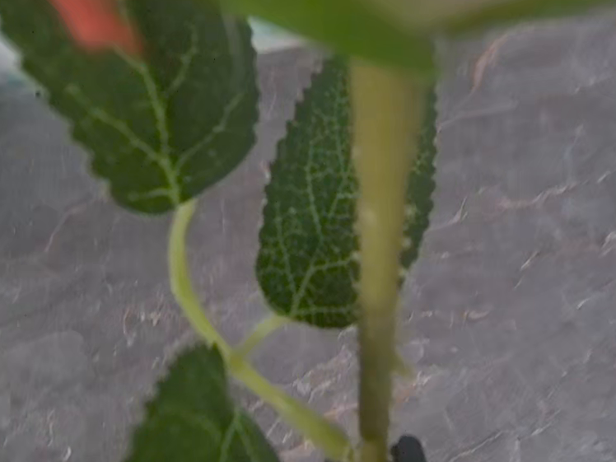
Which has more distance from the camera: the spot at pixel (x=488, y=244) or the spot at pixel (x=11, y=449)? the spot at pixel (x=11, y=449)
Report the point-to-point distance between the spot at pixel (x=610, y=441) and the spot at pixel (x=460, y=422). 80 mm
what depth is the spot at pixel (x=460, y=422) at 328 mm
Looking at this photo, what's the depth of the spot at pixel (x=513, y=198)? 358 mm
